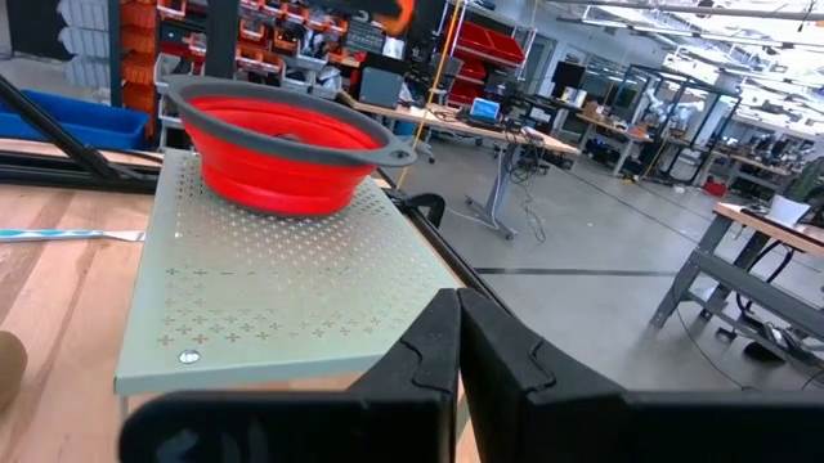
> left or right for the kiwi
To reach the kiwi, the hand has to go left.
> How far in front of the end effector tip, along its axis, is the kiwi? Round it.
The fingertips would draw even with the kiwi after a forward move of 16cm.
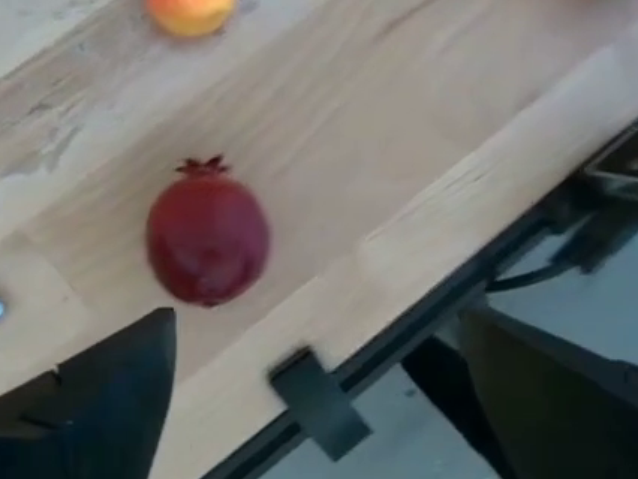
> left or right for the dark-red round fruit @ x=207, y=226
To reach the dark-red round fruit @ x=207, y=226, the hand has to go left.
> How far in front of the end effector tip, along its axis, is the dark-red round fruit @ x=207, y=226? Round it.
The fingertips would draw even with the dark-red round fruit @ x=207, y=226 after a forward move of 6cm.
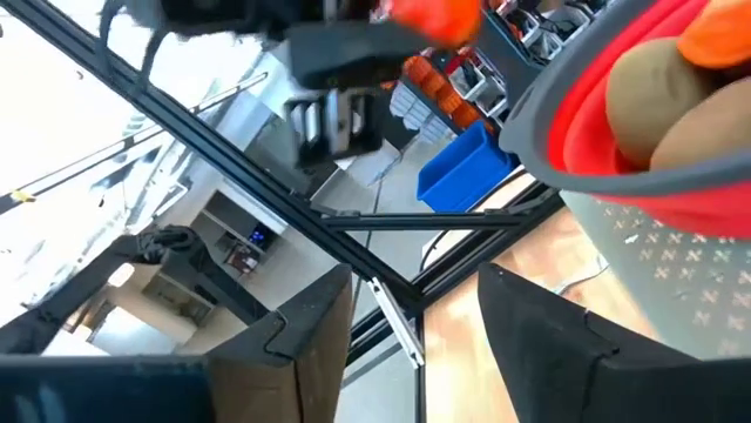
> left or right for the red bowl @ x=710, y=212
To reach the red bowl, the hand has to go right.
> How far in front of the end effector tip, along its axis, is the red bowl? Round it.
The fingertips would draw even with the red bowl after a forward move of 5cm.
